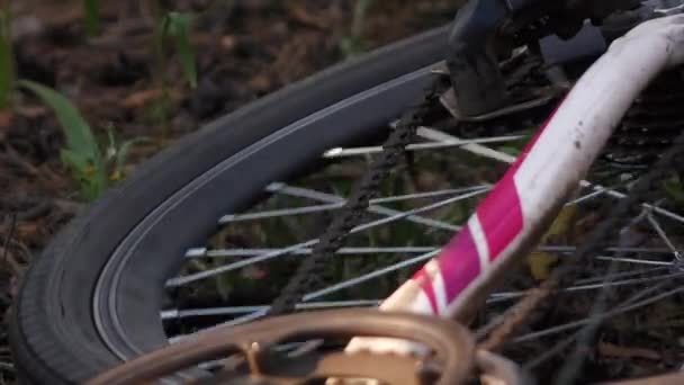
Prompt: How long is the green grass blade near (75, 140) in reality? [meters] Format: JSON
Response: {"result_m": 0.12}

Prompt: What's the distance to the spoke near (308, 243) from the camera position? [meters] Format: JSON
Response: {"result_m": 1.64}

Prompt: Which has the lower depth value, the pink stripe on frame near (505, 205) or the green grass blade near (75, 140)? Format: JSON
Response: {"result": "pink stripe on frame"}

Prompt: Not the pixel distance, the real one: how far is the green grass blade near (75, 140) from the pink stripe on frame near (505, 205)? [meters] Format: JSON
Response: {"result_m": 0.68}

